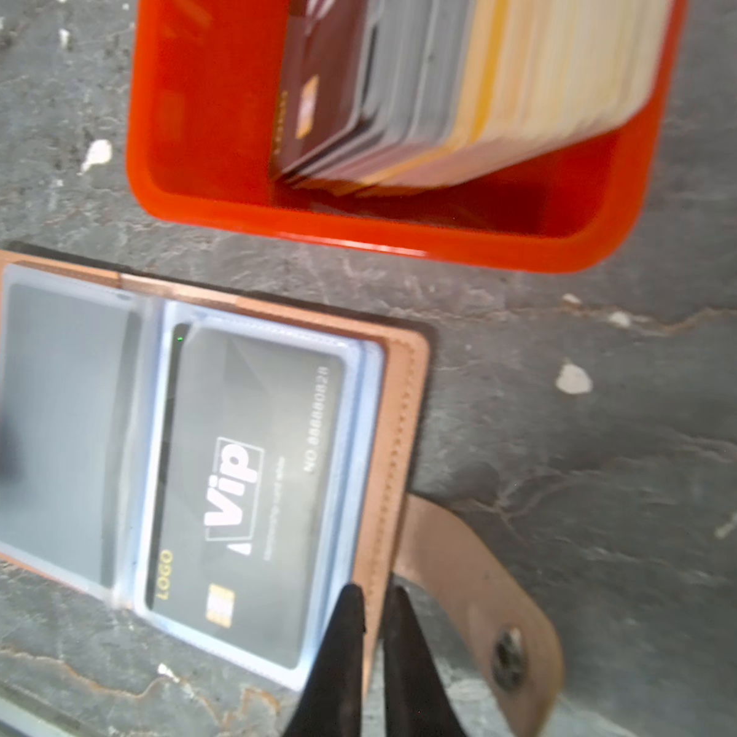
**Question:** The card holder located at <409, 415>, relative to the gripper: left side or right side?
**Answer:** Right

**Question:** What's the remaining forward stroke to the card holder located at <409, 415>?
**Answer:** 3 centimeters

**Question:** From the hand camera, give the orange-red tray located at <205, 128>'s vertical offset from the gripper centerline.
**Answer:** Up 9 centimeters

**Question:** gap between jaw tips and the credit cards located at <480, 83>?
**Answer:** 10 centimeters

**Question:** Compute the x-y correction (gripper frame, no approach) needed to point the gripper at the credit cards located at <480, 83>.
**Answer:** Right 2 centimeters, then up 10 centimeters

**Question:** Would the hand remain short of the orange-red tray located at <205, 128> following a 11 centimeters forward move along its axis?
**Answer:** No

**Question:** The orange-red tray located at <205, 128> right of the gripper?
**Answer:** No

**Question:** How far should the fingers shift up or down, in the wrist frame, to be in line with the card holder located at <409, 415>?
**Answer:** Up 3 centimeters

